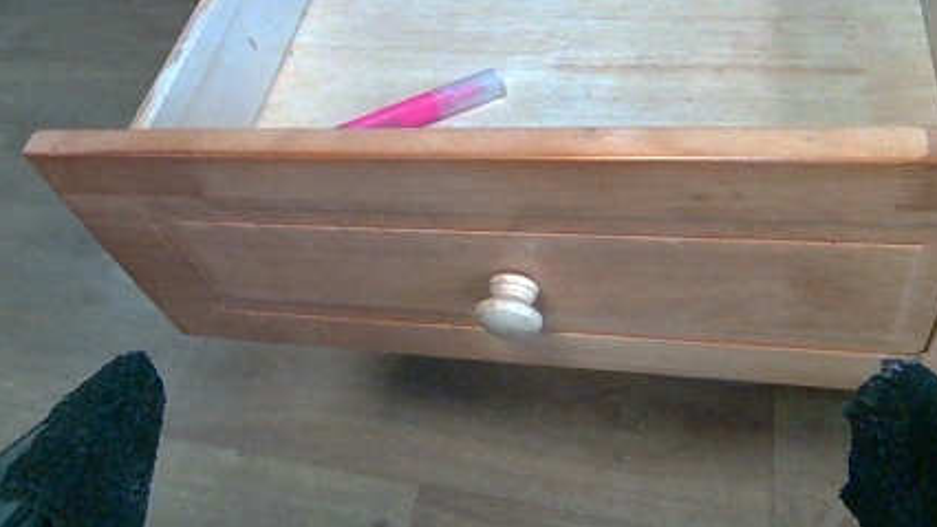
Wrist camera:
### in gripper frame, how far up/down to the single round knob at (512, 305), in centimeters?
down 12.6 centimeters

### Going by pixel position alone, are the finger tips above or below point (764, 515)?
above

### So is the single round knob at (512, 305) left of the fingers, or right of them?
right

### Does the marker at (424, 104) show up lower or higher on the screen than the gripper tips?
higher

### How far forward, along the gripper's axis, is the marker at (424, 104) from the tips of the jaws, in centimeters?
32.4 centimeters

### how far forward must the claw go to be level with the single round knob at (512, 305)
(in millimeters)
176 millimeters

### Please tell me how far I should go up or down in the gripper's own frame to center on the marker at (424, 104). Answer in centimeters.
down 11.5 centimeters

